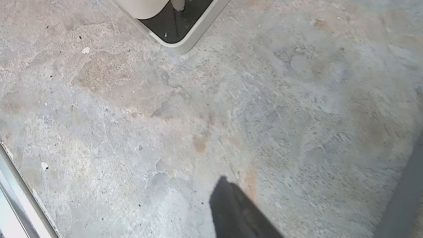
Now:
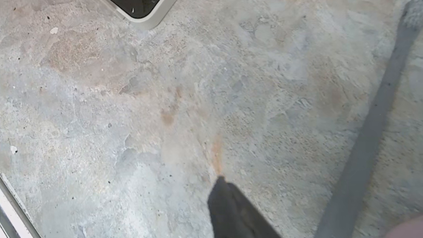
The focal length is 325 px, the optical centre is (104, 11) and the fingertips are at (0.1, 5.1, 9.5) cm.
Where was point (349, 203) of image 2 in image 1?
out of view
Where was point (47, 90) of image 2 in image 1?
[78, 108]
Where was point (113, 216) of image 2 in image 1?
out of view
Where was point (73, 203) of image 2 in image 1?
[102, 224]
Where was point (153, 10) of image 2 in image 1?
[186, 36]
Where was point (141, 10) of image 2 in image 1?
[174, 35]
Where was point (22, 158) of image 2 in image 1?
[52, 175]
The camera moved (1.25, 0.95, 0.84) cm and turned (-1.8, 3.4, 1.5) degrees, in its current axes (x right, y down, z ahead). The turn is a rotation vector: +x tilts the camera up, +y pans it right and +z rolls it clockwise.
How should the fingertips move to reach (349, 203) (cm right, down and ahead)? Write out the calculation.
Same point in image 1: out of view, so can't triangulate
Depth ≈ 19.4 cm
Right of the camera ≈ 14.7 cm
Down from the camera ≈ 10.7 cm
Offset = (right, down, depth) − fingertips = (14.7, 10.7, 19.4) − (0.1, 5.1, 9.5) = (14.6, 5.6, 9.9) cm
Between the fingers? no
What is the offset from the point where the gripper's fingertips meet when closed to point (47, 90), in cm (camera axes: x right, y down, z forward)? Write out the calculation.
Same point in image 1: (78, 108)
Lens distortion: small
Without the rotation = (78, 108) rotated by (1.8, -3.4, -1.5) degrees = (61, 98)
Parallax in x = 61 − 47 = 14 px
Pixels from centre = 61 − 104 = -43 px
Depth = (focal length × move right − pixels from centre × move ahead) ÷ parallax = (325 × 1.25 − (-43) × 0.84) ÷ 14 = (406.25 − (-36.12)) ÷ 14 = 442.37 ÷ 14 = 31.6 cm
Right of the camera ≈ -5.5 cm
Down from the camera ≈ 7.1 cm
Offset = (right, down, depth) − fingertips = (-5.5, 7.1, 31.6) − (0.1, 5.1, 9.5) = (-5.6, 2.0, 22.1) cm
Between the fingers? no
